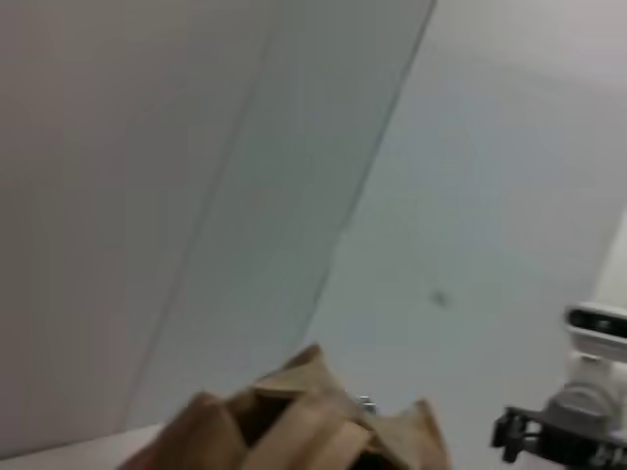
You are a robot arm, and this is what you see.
Q1. I'd like to know the distance between the surface at column 468, row 398 and the surface at column 152, row 196. Roughly is fine. Write numbers in words.
A1. twenty-seven inches

Q2. The surface at column 468, row 398 farther than the surface at column 150, row 89 by? Roughly is fine. Write numbers in words.
A2. nineteen inches

Q3. Estimate the real-world distance between the surface at column 460, row 436 and the surface at column 560, row 203. Roughly is fine. Write numbers in words.
A3. seventeen inches

Q4. Estimate, in the real 3D scene, the distance from the surface at column 64, row 162 to the surface at column 150, row 89. Roughly is fine. Write numbers in words.
A4. four inches

Q5. Farther one, the surface at column 460, row 436 or the surface at column 152, row 196?
A5. the surface at column 460, row 436

Q6. Has the surface at column 64, row 162 got more than 30 inches of space between it and the camera? Return a boolean.
A6. false

Q7. Which one is more in the foreground, the surface at column 124, row 160 or the surface at column 560, row 203?
A7. the surface at column 124, row 160

